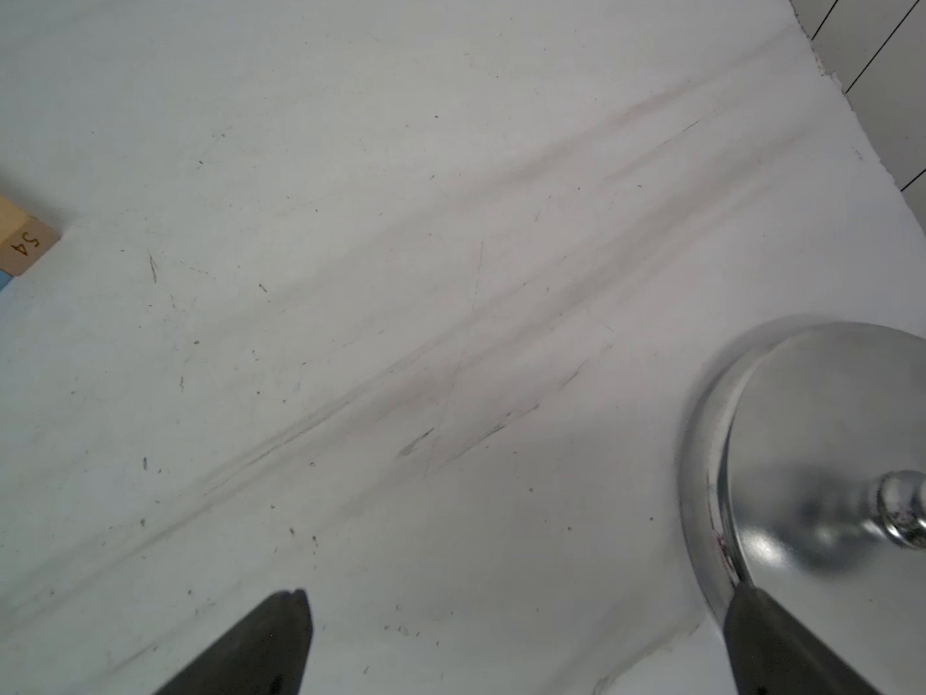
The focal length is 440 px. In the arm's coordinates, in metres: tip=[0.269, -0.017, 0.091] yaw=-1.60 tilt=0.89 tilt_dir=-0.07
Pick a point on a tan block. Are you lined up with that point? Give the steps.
Tan block: pixel (1, 231)
Spot straight below the gripper: (512, 600)
Offset right in the picture ≈ -0.223 m
Offset up in the picture ≈ 0.130 m
Picture right, in the arm's axes = (cos(yaw), sin(yaw)) = (cos(-1.60), sin(-1.60)) = (-0.029, -1.000)
Picture up, in the arm's axes = (-sin(yaw), cos(yaw)) = (1.000, -0.029)
Move = offset right * picture right + offset up * picture up = -0.223 * (-0.029, -1.000) + 0.130 * (1.000, -0.029) = (0.136, 0.219) m
New position = tip + move = (0.269, -0.017) + (0.136, 0.219) = (0.405, 0.202) m
Distance to move = sqrt(0.136^2 + 0.219^2) = 0.258 m
Lined up (within 0.02 m)? 0.258 >= 0.02, so no
